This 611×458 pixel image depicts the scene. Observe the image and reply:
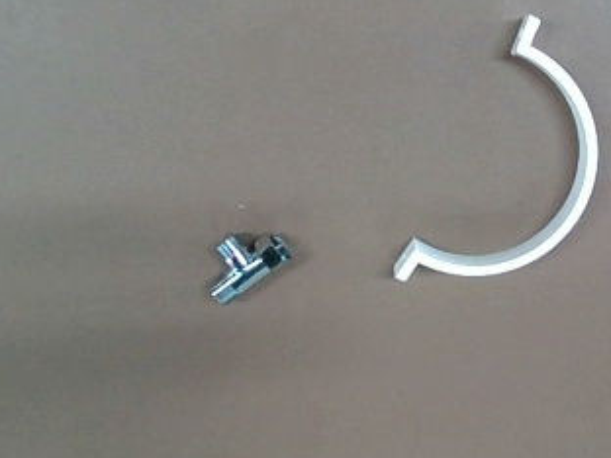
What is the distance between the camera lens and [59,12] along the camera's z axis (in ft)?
1.702

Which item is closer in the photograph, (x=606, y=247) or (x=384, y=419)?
(x=606, y=247)

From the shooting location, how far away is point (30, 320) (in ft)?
1.856

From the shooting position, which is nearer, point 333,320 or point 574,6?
point 574,6

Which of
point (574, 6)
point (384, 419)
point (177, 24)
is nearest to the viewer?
point (574, 6)

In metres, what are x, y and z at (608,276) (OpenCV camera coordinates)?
(0.215, 0.034, 0.516)

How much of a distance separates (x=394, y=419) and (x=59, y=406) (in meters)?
0.242

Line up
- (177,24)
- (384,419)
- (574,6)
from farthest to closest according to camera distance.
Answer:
(384,419) > (177,24) > (574,6)

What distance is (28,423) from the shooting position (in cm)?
58.3

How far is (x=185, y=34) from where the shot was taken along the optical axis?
513 mm

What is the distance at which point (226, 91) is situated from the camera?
518 mm

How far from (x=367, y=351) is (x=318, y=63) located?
0.671 ft

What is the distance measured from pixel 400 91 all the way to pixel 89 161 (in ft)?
0.708

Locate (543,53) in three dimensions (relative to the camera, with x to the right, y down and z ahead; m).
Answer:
(0.155, -0.114, 0.477)

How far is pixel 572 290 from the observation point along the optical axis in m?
0.520

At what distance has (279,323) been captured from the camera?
0.547 meters

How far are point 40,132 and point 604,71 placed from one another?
0.381 meters

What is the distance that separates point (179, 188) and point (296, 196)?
8.0cm

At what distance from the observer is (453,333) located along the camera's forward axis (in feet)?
1.759

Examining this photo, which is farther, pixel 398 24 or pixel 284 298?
pixel 284 298

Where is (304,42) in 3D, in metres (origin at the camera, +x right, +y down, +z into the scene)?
(0.001, -0.124, 0.505)

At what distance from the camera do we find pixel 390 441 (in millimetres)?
558

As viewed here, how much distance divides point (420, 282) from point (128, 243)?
204 mm
